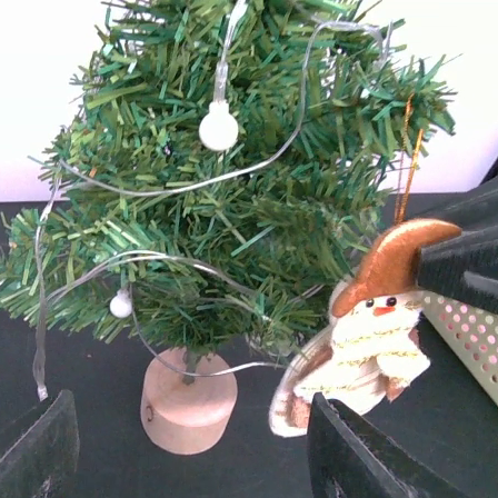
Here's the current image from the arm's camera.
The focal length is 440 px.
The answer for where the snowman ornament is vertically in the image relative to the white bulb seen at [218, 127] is down.
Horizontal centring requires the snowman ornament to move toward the left.
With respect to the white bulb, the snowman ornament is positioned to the right in the frame.
